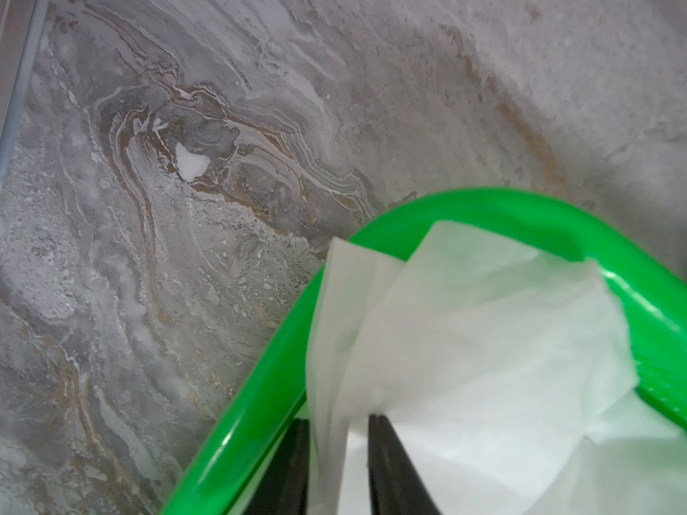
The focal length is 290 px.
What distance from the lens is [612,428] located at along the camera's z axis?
126 millimetres

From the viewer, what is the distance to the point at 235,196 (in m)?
0.174

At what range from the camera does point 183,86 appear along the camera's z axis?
16.7 cm

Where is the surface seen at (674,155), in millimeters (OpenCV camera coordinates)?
(197, -57, 177)

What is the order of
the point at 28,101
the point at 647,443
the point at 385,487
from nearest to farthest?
the point at 385,487 < the point at 647,443 < the point at 28,101

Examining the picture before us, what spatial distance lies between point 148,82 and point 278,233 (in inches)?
4.33

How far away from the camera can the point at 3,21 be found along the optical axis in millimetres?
163

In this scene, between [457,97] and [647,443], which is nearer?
[647,443]

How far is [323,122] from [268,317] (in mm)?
115

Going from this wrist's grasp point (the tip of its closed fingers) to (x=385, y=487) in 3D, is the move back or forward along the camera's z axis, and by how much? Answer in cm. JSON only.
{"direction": "back", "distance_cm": 2.9}

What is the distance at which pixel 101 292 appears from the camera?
0.579 feet

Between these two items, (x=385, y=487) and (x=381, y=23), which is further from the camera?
(x=381, y=23)

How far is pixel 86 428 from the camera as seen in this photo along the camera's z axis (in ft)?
0.604

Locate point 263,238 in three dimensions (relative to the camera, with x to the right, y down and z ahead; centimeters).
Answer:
(-4.9, -1.0, 17.6)

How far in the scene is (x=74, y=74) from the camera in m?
0.166

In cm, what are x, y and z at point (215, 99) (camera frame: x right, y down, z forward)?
(-7.5, -8.6, 16.8)

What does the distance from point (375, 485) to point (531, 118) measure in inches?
7.66

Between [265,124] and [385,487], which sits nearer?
[385,487]

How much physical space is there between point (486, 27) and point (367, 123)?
0.275 ft

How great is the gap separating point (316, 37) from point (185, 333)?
18.3cm

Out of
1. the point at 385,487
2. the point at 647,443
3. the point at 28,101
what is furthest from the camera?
the point at 28,101

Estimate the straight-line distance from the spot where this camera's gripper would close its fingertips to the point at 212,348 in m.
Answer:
0.120

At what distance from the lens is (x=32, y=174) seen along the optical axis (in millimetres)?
170

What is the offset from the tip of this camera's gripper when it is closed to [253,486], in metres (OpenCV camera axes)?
(-0.038, 0.042, 0.030)

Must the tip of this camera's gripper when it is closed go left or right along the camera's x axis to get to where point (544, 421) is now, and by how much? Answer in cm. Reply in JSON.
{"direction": "right", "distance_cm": 7.8}

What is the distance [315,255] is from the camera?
0.583ft

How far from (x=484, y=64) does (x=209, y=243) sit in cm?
19.0
